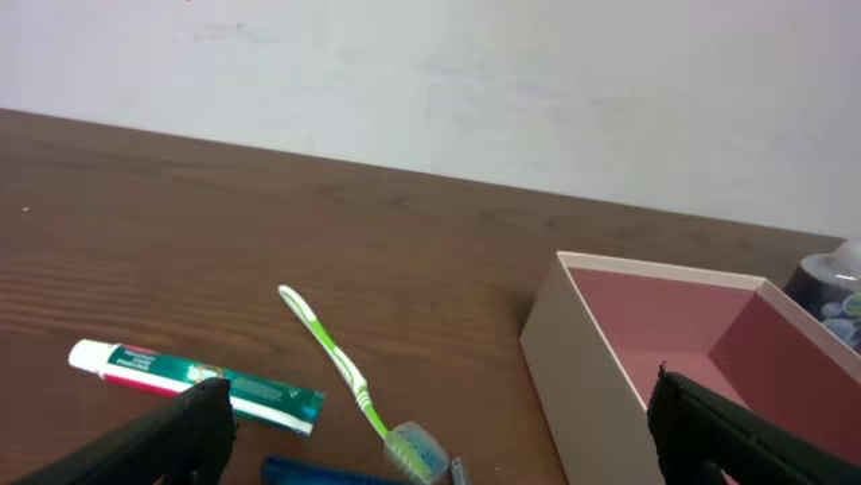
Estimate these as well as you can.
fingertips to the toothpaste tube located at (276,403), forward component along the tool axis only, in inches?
4.7 in.
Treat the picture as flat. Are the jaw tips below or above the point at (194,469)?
The jaw tips appear above the point at (194,469) in the picture.
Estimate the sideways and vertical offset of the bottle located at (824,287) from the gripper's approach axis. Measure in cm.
Go 33.8 cm right and 12.6 cm down.
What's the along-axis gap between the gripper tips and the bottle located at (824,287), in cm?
That'd be 24.9 cm.
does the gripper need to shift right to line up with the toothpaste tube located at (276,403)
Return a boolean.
False
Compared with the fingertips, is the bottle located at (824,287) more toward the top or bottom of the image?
The bottle located at (824,287) is closer to the top edge than the fingertips.
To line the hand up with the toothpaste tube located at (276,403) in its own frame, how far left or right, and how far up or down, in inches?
Go 3.7 in left and 5.0 in down.
